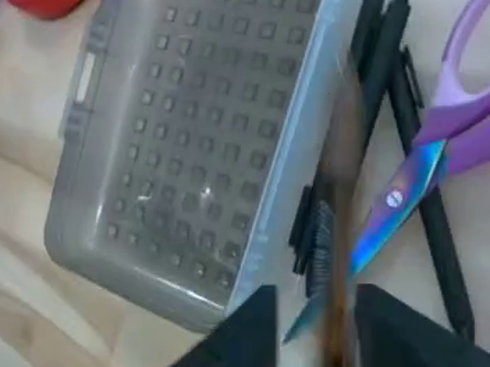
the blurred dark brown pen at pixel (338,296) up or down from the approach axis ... Down
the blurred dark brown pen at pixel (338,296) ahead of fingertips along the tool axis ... 8.6 cm
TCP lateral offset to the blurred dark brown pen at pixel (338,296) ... Right 1.4 cm
